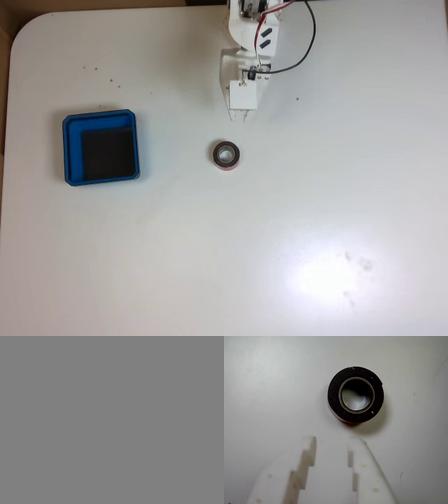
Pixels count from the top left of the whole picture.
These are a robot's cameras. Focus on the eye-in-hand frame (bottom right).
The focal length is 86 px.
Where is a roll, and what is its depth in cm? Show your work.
Pixel: (334, 397)
Opposite edges: (355, 366), (355, 423)
Span in pixels = 423 - 366 = 57 px
Actual span ≈ 10.3 cm
Depth = focal length × actual span / span in pixels = 86 × 10.3 / 57 = 15.5 cm
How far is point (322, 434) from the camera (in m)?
0.173
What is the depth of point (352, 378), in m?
0.154
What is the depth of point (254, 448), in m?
0.166
